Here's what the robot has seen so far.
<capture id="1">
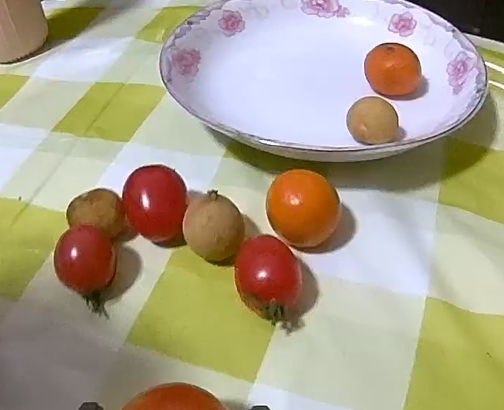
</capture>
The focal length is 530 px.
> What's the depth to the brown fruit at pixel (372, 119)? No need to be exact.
It's roughly 10 inches from the lens.
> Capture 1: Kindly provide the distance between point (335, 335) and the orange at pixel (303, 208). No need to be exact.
It comes to 2 inches.
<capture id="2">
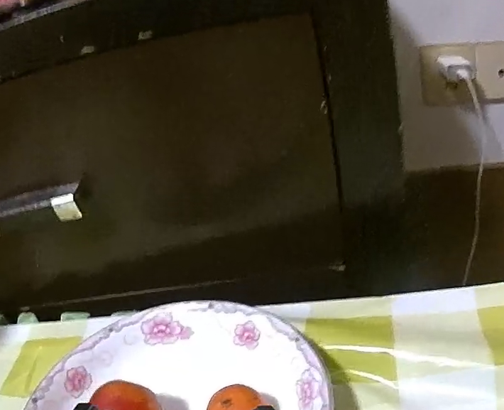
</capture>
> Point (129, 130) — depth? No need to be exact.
14 inches from the camera.
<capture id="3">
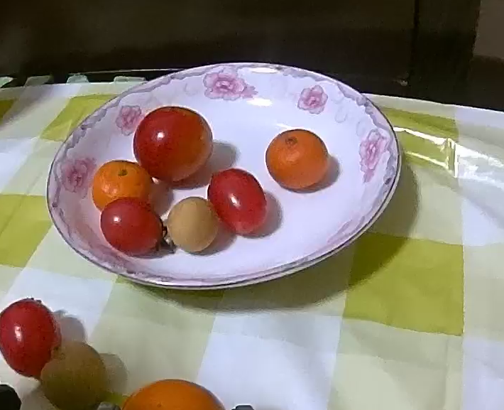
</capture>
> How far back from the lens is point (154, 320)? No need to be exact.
9 inches, roughly.
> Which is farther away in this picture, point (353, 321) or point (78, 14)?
That would be point (78, 14).
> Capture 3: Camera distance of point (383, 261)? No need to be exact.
Approximately 10 inches.
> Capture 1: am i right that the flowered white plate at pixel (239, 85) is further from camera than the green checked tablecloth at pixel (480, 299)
yes
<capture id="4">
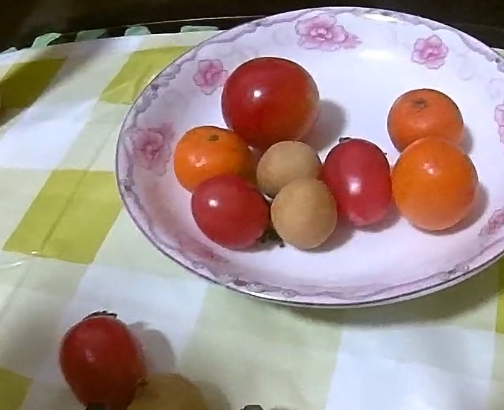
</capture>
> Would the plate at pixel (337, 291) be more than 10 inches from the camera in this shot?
no
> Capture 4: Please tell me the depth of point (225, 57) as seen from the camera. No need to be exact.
The camera is 11 inches from point (225, 57).
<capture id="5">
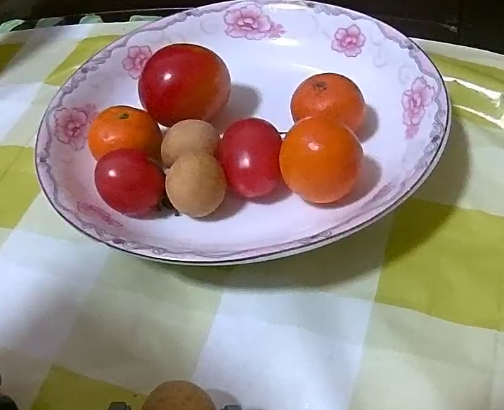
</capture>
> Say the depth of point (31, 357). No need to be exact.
I'd say 8 inches.
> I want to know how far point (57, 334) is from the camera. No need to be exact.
Roughly 8 inches from the viewpoint.
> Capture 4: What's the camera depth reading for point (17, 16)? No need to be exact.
About 16 inches.
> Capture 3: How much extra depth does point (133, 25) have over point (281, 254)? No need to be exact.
It's 6 inches farther away.
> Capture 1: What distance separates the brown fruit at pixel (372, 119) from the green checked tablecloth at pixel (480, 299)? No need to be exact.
It comes to 4 inches.
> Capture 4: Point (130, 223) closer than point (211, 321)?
no
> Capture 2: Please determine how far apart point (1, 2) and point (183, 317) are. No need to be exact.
roughly 17 inches
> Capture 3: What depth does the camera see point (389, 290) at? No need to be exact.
It's about 9 inches away.
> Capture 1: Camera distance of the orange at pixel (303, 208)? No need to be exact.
The orange at pixel (303, 208) sits about 9 inches away.
